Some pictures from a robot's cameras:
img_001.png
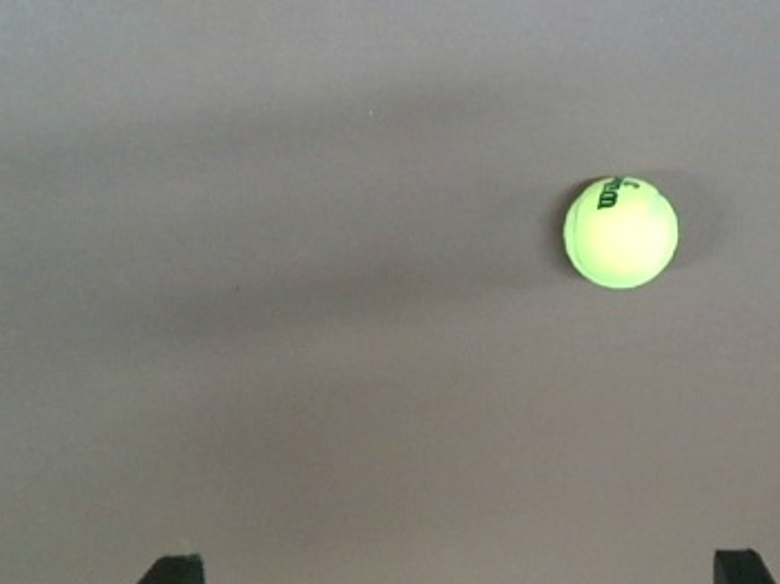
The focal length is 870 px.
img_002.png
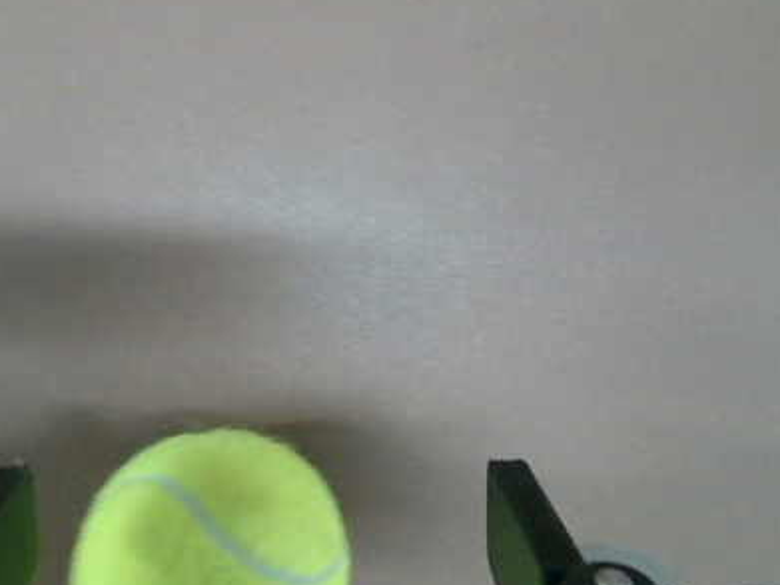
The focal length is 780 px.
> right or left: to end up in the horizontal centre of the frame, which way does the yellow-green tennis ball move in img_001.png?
Left
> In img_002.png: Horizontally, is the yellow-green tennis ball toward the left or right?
Left
